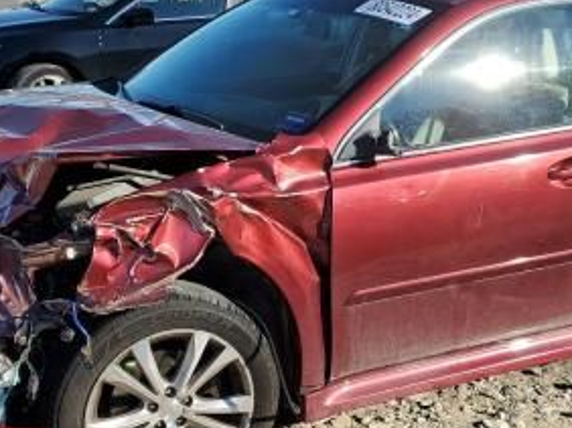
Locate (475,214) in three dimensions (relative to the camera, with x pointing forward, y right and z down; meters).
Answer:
(3.62, 0.66, 0.00)

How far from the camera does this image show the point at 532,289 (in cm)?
382

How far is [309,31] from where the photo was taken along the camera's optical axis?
167 inches

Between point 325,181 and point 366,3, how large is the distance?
1.04 m

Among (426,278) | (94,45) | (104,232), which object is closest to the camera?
(104,232)

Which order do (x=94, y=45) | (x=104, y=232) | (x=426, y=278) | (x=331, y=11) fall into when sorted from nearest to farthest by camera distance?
(x=104, y=232) < (x=426, y=278) < (x=331, y=11) < (x=94, y=45)

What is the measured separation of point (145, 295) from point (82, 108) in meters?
1.05

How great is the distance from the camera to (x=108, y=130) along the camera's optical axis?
3482 mm

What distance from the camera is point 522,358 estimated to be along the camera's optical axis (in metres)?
3.84

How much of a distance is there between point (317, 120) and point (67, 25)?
570cm

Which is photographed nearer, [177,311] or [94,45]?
[177,311]

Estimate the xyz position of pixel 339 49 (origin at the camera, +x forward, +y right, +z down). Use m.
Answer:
(4.02, 0.21, -0.63)

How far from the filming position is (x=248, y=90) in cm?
407

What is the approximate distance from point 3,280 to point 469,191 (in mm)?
1594

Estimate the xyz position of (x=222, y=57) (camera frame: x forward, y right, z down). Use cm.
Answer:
(438, -26, -65)

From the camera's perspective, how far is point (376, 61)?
147 inches

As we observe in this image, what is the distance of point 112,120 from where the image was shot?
362cm

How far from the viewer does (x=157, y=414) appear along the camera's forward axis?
3173 mm

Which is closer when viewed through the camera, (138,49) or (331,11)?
(331,11)

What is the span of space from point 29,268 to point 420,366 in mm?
1423

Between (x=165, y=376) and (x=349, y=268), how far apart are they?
2.29ft

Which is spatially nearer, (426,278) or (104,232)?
(104,232)

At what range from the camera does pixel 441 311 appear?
3641 mm
